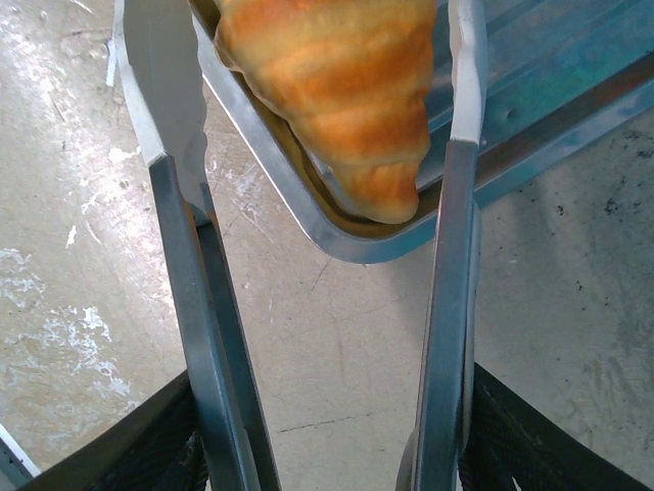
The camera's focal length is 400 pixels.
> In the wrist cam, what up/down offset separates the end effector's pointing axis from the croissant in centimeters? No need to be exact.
Up by 6 centimeters.
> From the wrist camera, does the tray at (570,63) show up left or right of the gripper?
Right.
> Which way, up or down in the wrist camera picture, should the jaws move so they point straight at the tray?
Up.
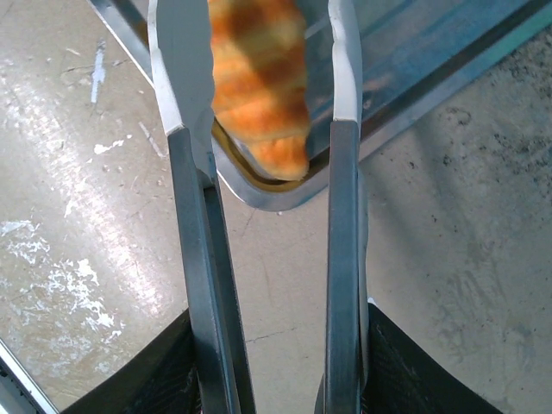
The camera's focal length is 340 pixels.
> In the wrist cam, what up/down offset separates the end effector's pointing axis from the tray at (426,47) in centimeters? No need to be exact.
Up by 6 centimeters.
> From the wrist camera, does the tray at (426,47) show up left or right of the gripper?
Right.
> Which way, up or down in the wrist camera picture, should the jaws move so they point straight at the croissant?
Up.
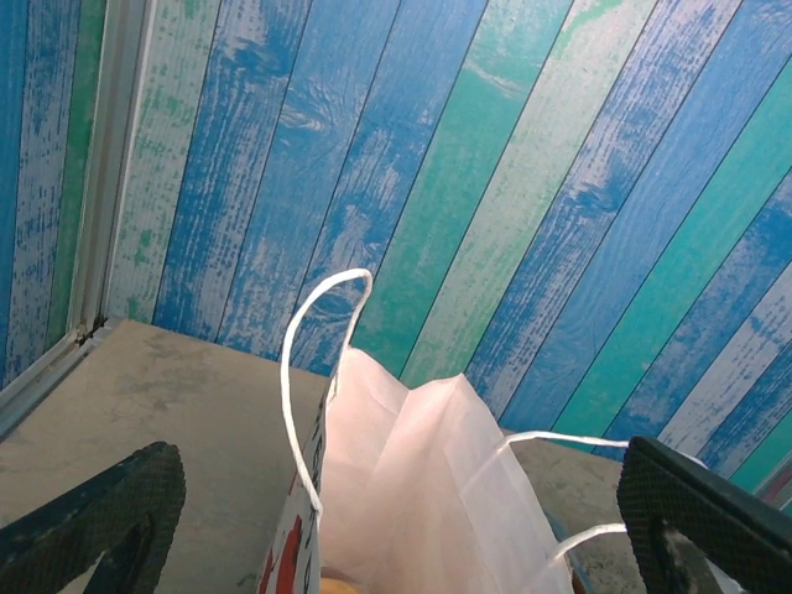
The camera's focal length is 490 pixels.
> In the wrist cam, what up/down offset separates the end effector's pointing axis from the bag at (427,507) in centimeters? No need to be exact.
Down by 23 centimeters.
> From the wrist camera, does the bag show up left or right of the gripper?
Right.
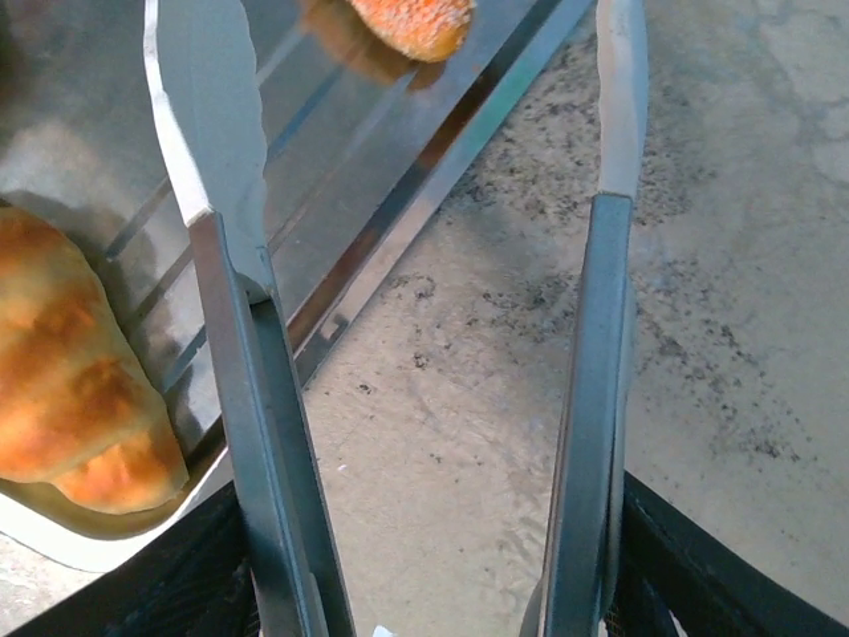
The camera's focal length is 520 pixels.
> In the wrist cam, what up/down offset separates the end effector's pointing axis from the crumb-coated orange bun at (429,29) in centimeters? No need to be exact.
Up by 8 centimeters.
